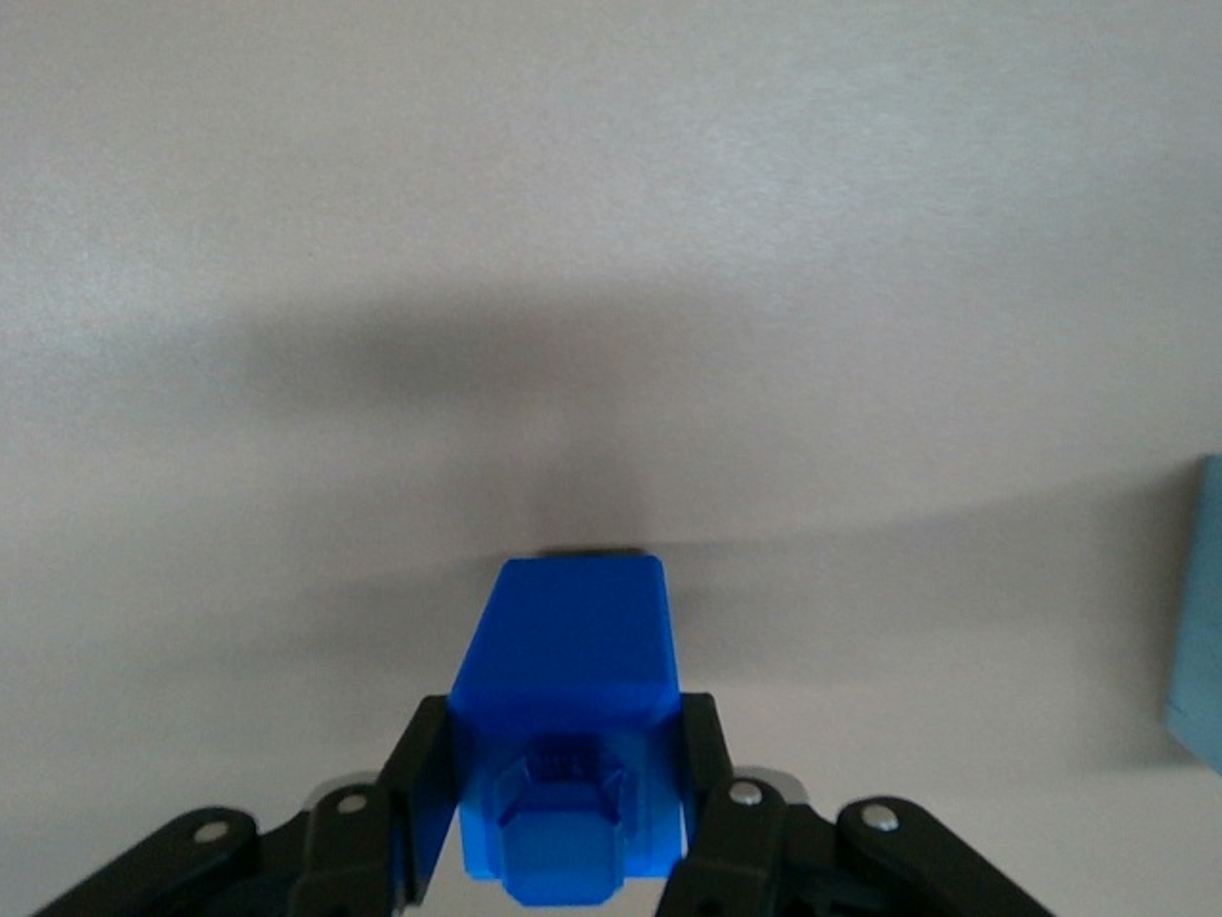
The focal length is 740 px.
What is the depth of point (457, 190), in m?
0.194
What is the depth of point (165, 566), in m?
0.222
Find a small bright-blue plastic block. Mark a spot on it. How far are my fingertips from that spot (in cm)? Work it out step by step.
Where the fingertips would meet: at (573, 712), depth ≈ 15.5 cm
Small bright-blue plastic block: at (566, 688), depth ≈ 14.1 cm
Forward = object depth - fingertip depth = 14.1 - 15.5 = -1.4 cm
Right of the fingertips ≈ -0.1 cm
Down from the fingertips ≈ -0.9 cm
Straight-line distance = √(forward² + right² + down²) = √((-1.4)² + (-0.1)² + (-0.9)²) = 1.7 cm
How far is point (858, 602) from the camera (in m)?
0.223
